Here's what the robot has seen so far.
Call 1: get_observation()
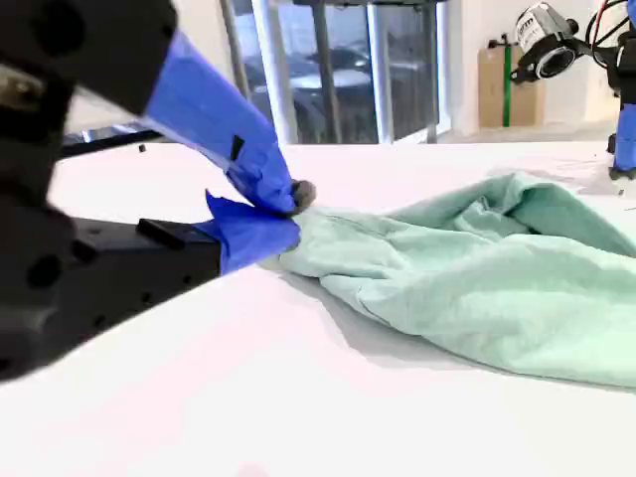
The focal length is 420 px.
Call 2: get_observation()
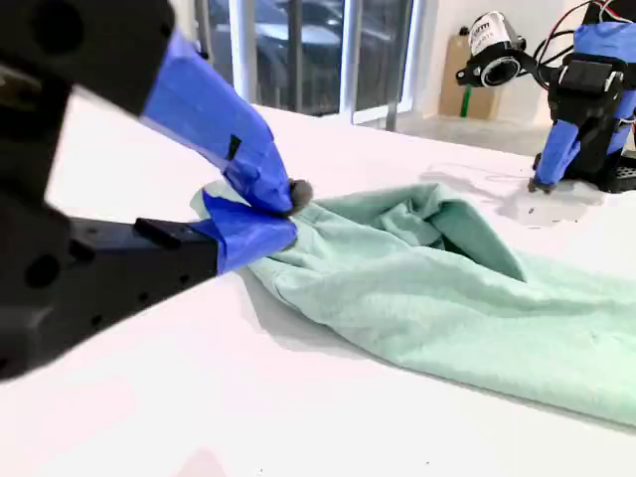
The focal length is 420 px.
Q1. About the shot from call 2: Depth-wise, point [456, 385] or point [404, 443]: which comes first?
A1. Point [404, 443]

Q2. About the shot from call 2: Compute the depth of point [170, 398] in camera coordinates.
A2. 0.158m

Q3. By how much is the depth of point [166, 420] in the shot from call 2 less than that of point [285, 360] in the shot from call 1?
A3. 0.035m

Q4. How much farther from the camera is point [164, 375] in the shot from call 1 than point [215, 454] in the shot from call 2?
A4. 0.046m

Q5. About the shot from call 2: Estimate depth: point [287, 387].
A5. 0.168m

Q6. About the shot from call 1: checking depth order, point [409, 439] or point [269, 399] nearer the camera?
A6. Point [409, 439]

